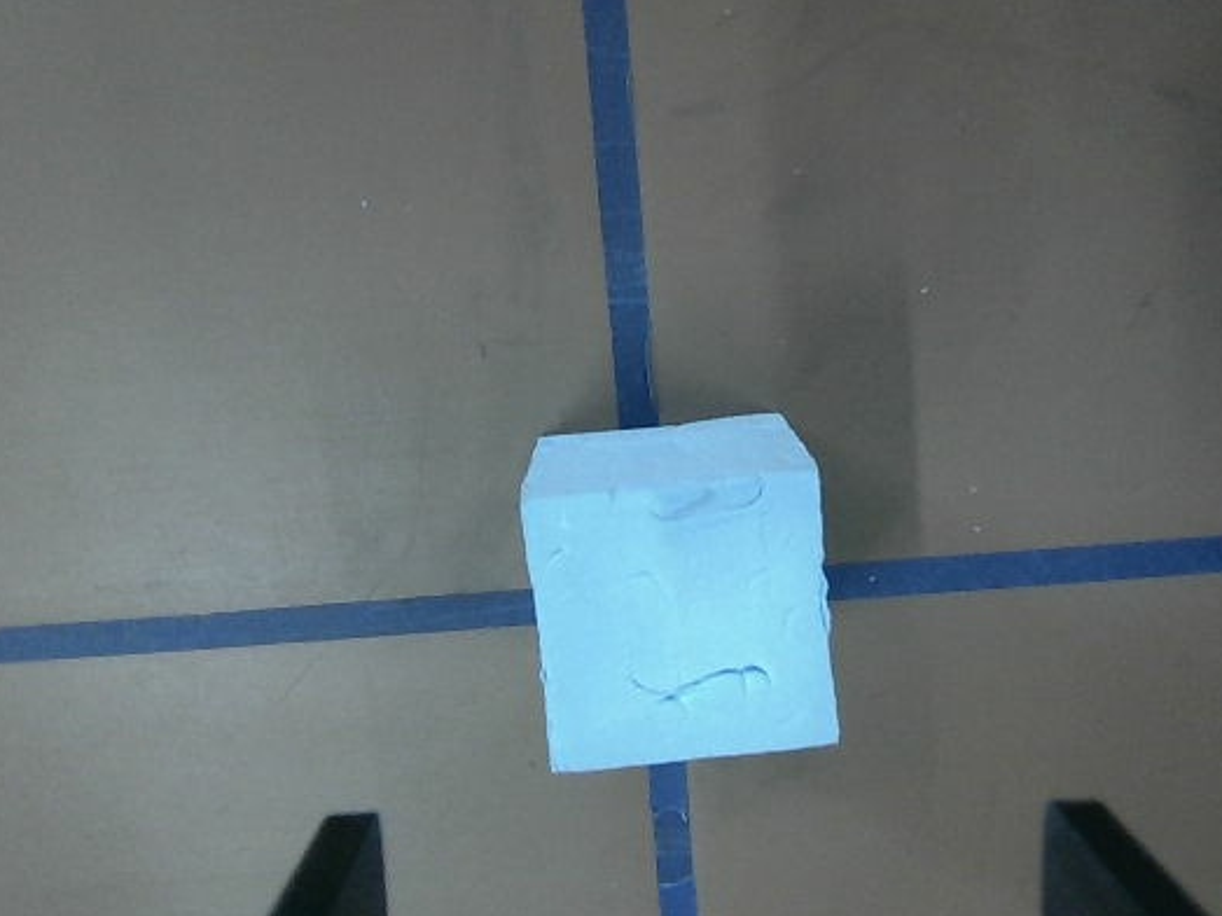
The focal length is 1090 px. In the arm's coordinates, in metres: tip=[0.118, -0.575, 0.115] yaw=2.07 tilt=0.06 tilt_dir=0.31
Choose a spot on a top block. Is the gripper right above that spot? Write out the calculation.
Top block: pixel (671, 538)
Where the gripper would land: (689, 675)
Offset right in the image: about -0.003 m
Offset up in the image: about 0.029 m
Image right, in the arm's axes = (cos(yaw), sin(yaw)) = (cos(2.07), sin(2.07)) = (-0.479, 0.878)
Image up, in the arm's axes = (-sin(yaw), cos(yaw)) = (-0.878, -0.479)
Move = offset right * image right + offset up * image up = -0.003 * (-0.479, 0.878) + 0.029 * (-0.878, -0.479) = (-0.024, -0.017) m
Goal = tip + move = (0.118, -0.575) + (-0.024, -0.017) = (0.094, -0.592) m
Distance to move = sqrt((-0.024)^2 + (-0.017)^2) = 0.029 m
Lined up (within 0.02 m)? 0.029 >= 0.02, so no
